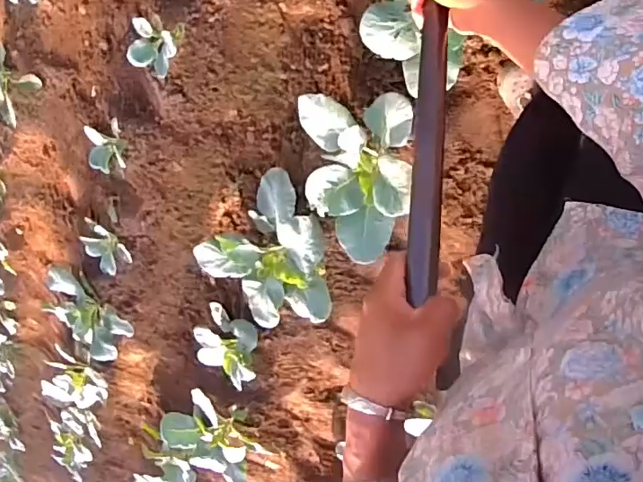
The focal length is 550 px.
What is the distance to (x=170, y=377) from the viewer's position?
2.11 m

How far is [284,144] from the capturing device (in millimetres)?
1426

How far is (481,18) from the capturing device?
0.41m

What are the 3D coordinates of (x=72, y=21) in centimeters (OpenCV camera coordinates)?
(-79.4, -61.5, 147.9)

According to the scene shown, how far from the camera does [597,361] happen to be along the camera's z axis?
24.8cm

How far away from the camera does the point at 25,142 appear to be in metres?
1.76

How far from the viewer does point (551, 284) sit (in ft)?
1.37

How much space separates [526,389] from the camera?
274mm

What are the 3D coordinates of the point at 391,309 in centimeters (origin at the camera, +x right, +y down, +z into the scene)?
(4.7, 4.8, 37.9)

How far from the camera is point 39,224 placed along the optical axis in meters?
1.96

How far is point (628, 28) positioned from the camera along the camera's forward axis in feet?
0.97

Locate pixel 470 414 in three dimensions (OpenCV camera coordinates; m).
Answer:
(0.080, 0.103, 0.299)
